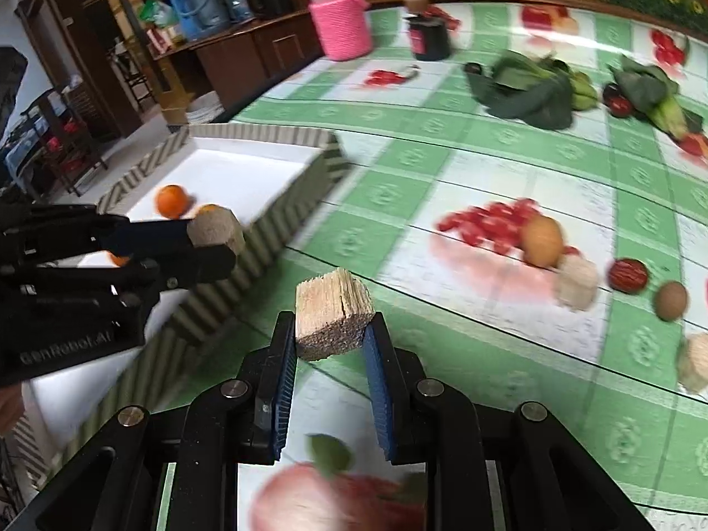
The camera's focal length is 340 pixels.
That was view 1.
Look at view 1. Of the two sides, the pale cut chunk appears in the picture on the right.
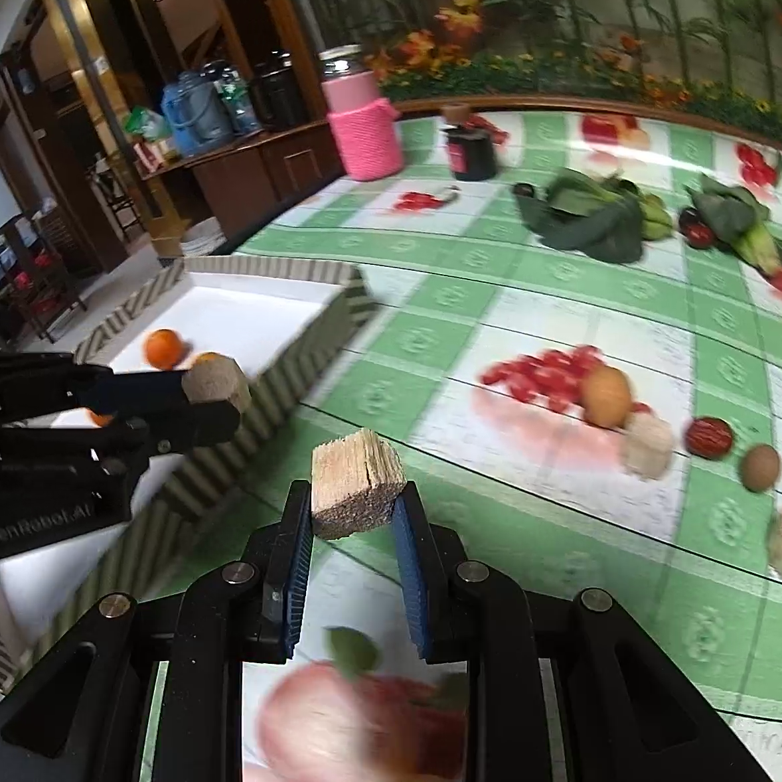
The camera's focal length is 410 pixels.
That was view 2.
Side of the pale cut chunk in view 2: right.
